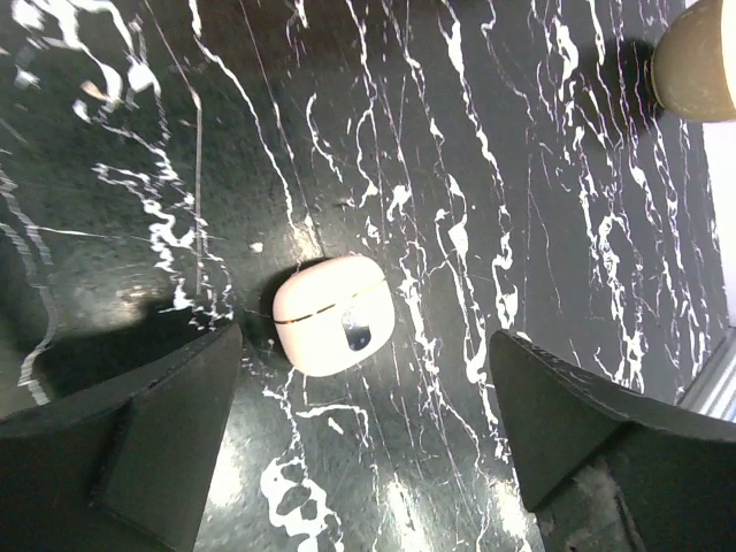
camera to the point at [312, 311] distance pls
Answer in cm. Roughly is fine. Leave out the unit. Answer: 18
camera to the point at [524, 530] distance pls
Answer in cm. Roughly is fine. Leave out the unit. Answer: 29
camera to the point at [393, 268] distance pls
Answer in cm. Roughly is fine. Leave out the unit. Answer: 23
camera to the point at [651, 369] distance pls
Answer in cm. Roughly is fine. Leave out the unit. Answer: 41
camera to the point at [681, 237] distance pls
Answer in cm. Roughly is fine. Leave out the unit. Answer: 46
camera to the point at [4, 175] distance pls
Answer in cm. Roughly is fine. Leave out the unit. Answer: 14
